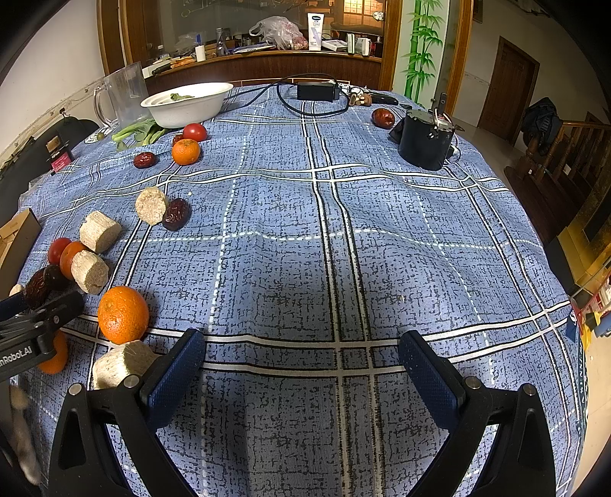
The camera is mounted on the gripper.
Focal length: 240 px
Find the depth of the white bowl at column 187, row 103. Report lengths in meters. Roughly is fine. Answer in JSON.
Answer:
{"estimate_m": 0.24}
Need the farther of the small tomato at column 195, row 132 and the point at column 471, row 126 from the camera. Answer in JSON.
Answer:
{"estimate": "point at column 471, row 126"}
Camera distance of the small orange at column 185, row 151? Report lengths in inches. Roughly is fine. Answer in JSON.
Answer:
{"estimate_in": 8}
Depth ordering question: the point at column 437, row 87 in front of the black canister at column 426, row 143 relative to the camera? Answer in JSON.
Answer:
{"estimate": false}
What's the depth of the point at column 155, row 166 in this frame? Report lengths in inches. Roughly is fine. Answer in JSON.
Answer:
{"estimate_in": 9}
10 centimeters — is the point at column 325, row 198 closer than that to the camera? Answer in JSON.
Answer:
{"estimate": false}
